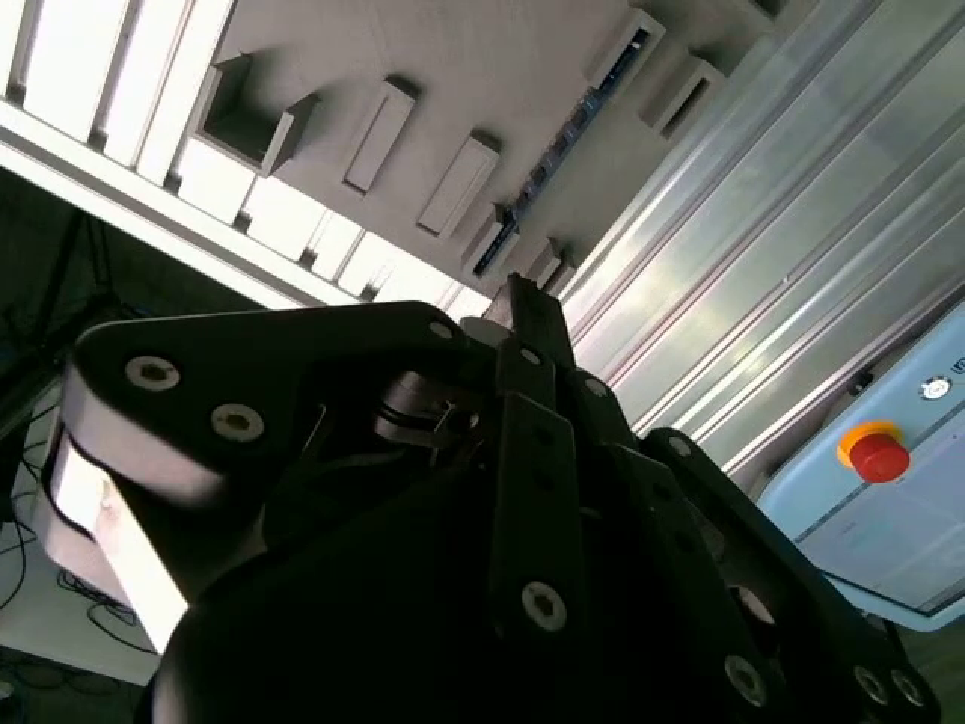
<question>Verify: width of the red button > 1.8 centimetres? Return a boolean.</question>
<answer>true</answer>
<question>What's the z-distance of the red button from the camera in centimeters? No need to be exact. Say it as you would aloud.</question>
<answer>thirty-four centimetres</answer>
